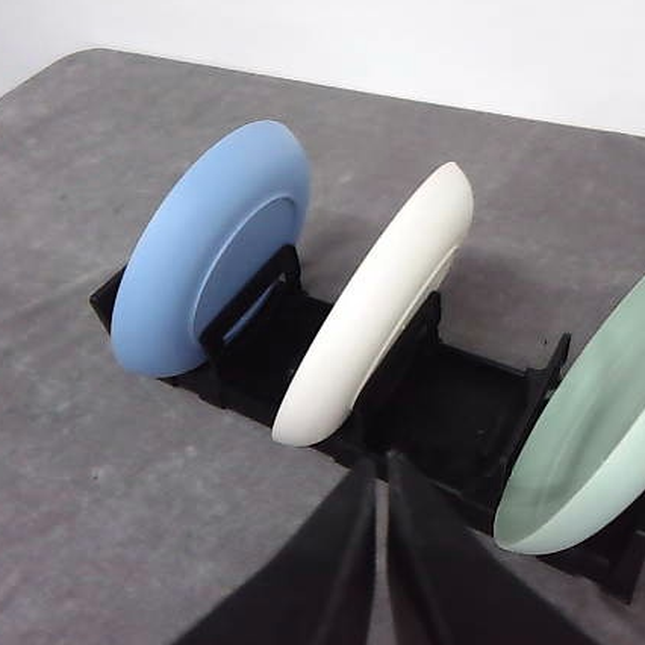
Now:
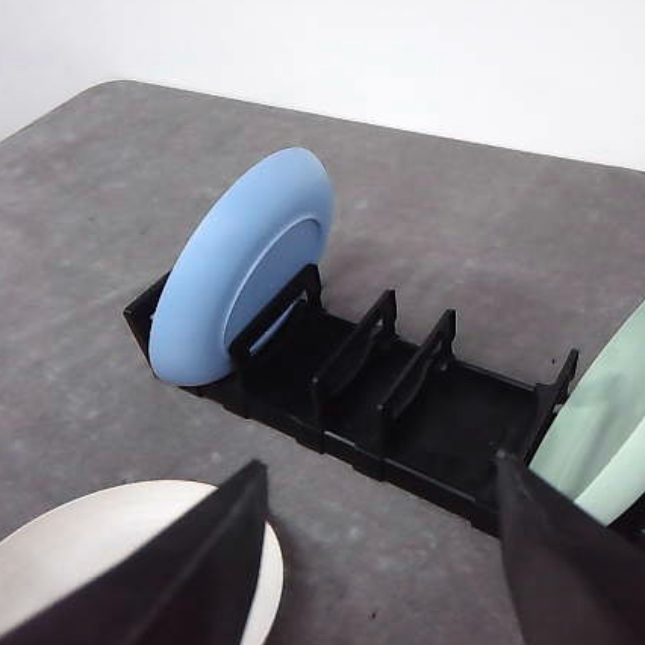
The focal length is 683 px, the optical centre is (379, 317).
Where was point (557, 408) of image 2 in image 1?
[548, 395]
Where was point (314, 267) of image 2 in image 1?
[291, 247]
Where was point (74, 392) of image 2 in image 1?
[45, 383]
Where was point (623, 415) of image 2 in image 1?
[617, 402]
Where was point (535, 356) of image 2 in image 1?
[526, 338]
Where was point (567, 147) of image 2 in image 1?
[561, 112]
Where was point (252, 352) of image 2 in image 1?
[226, 339]
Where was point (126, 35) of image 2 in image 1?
[97, 1]
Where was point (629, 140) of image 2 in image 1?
[626, 103]
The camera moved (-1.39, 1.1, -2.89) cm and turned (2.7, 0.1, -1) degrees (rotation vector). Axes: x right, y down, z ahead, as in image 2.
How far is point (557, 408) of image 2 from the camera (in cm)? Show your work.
In image 1: (548, 395)
Lens distortion: small
Without the rotation = (548, 395) rotated by (-2.7, -0.1, 1) degrees = (546, 431)
Disparity in y = 431 − 408 = 23 px
Pixels from centre = 431 − 317 = 114 px
Depth = (focal length × move down − pixels from centre × move ahead) ÷ disparity = (683 × 1.1 − 114 × (-2.89)) ÷ 23 = (751.3 − (-329.46)) ÷ 23 = 1080.76 ÷ 23 = 47.0 cm
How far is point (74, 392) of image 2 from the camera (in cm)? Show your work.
In image 1: (45, 383)
Lens distortion: small
Without the rotation = (45, 383) rotated by (-2.7, -0.1, 1) degrees = (40, 410)
Disparity in x = 40 − 74 = -34 px
Pixels from centre = 40 − 379 = -339 px
Depth = (focal length × move right − pixels from centre × move ahead) ÷ disparity = (683 × (-1.39) − (-339) × (-2.89)) ÷ (-34) = (-949.37 − 979.71) ÷ (-34) = -1929.08 ÷ (-34) = 56.7 cm
